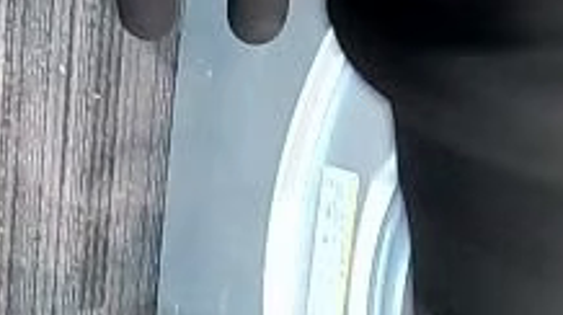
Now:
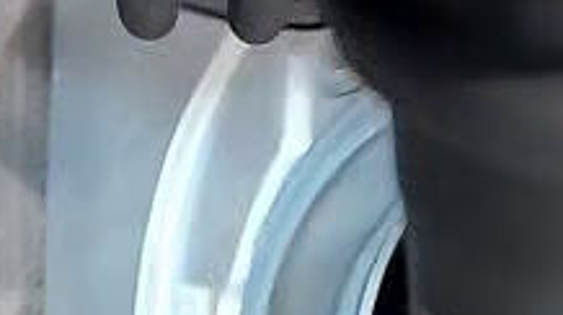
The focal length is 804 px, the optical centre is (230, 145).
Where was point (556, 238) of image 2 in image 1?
on the gripper
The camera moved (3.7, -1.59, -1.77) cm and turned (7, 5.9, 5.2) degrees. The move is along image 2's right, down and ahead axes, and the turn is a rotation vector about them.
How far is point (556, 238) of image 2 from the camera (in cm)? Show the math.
Match in image 1: it moves with the camera, so can't triangulate
Depth by eye ≈ 7.1 cm
